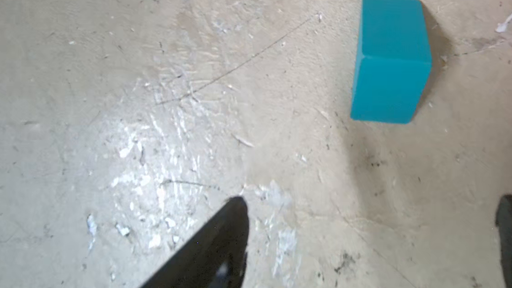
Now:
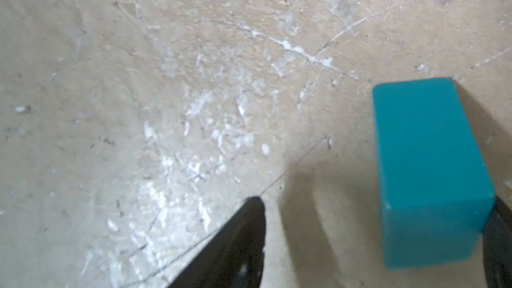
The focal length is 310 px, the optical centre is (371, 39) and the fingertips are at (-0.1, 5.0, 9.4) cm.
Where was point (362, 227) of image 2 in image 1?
[339, 77]
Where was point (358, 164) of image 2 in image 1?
[340, 34]
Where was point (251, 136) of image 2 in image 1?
[262, 6]
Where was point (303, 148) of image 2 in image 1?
[300, 19]
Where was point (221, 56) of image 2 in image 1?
out of view
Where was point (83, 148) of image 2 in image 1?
[134, 2]
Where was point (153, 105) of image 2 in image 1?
out of view
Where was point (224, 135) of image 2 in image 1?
[242, 4]
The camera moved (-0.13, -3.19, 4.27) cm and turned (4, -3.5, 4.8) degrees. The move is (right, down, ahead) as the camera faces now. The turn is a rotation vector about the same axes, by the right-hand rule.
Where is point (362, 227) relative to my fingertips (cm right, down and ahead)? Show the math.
In image 1: (339, 77)
Lens distortion: small
Corrected for the turn = (339, 77) rotated by (-4, 3.5, -4.8) degrees = (362, 101)
Parallax in y = 101 - 227 = -126 px
Pixels from centre = 101 - 39 = 62 px
Depth = (focal length · move down - pixels from centre · move ahead) / parallax = (310 · (-3.19) - 62 · 4.27) / (-126) = (-988.9 - 264.74) / (-126) = -1253.64 / (-126) = 9.9 cm
Right of the camera ≈ -0.3 cm
Down from the camera ≈ 5.6 cm
Offset = (right, down, depth) - fingertips = (-0.3, 5.6, 9.9) - (-0.1, 5.0, 9.4) = (-0.2, 0.6, 0.5) cm
If I closed now, would that point be between the fingertips? yes
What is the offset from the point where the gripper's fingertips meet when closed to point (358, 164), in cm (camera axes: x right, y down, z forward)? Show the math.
In image 1: (340, 34)
Lens distortion: small
Corrected for the turn = (340, 34) rotated by (-4, 3.5, -4.8) degrees = (360, 57)
Parallax in y = 57 - 164 = -107 px
Pixels from centre = 57 - 39 = 18 px
Depth = (focal length · move down - pixels from centre · move ahead) / parallax = (310 · (-3.19) - 18 · 4.27) / (-107) = (-988.9 - 76.86) / (-107) = -1065.76 / (-107) = 10.0 cm
Right of the camera ≈ -0.4 cm
Down from the camera ≈ 3.8 cm
Offset = (right, down, depth) - fingertips = (-0.4, 3.8, 10.0) - (-0.1, 5.0, 9.4) = (-0.3, -1.2, 0.6) cm
If I closed now, would that point be between the fingertips? maybe
